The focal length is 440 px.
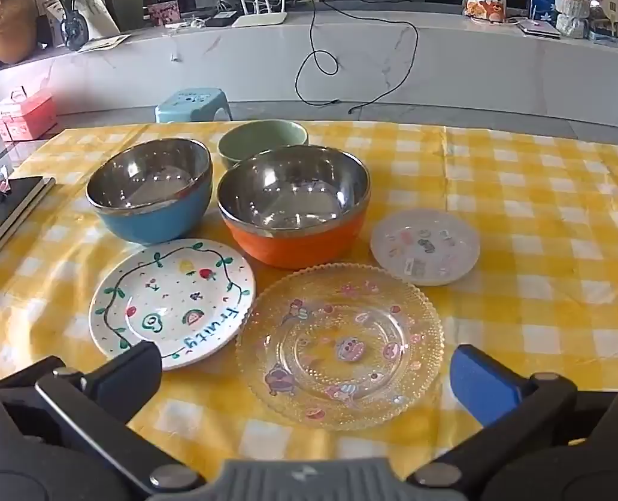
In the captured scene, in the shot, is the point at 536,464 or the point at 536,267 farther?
the point at 536,267

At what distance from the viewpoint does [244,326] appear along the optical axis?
1.067ft

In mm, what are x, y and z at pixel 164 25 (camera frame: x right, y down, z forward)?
(-629, -977, 1704)

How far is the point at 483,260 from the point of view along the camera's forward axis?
1.224ft

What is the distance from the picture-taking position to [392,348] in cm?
31.1

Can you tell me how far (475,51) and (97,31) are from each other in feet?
5.150

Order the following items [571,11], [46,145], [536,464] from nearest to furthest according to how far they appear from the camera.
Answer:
[536,464]
[46,145]
[571,11]

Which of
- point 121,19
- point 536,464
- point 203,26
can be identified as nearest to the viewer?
point 536,464

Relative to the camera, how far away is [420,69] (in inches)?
55.87

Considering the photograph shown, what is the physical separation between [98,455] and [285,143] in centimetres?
45.2

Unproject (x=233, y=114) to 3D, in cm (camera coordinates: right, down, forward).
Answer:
(-26.9, -48.8, 154.5)

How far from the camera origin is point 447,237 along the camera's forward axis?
39.4cm

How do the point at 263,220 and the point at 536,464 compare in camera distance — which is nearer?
the point at 536,464

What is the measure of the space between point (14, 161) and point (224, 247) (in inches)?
66.31

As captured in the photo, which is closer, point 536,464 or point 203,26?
point 536,464

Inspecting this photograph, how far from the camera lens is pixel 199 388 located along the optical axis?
30.1 centimetres

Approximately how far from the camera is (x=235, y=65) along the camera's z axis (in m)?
1.537

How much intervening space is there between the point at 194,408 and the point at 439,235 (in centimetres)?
25.6

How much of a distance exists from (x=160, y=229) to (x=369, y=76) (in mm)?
1290

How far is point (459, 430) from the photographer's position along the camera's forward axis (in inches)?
10.28

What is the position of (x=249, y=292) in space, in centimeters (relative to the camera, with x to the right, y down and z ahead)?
(-4.7, 3.3, 35.1)

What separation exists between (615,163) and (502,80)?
105.6 centimetres

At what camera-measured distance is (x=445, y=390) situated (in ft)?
0.934
